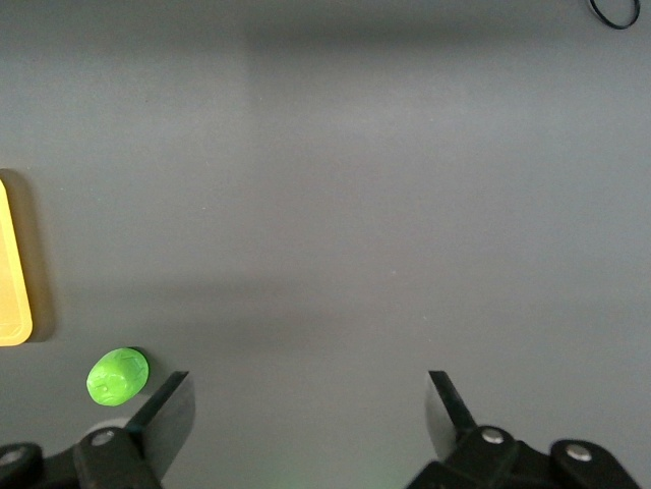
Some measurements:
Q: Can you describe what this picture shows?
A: A gripper's two dark fingers reach over a plain grey surface with a small bright green rounded object near the left finger, part of a yellow object at the left edge, and a bit of black cable in the top right corner.
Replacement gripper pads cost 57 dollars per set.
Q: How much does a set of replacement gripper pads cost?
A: 57 dollars
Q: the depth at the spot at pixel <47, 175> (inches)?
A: 22.1 in
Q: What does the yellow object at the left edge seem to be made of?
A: It seems to be made of smooth plastic.
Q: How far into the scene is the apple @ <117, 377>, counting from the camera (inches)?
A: 21.9 in
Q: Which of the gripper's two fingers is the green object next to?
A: The green object is next to the left finger.
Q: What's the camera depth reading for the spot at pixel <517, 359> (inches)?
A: 24.0 in
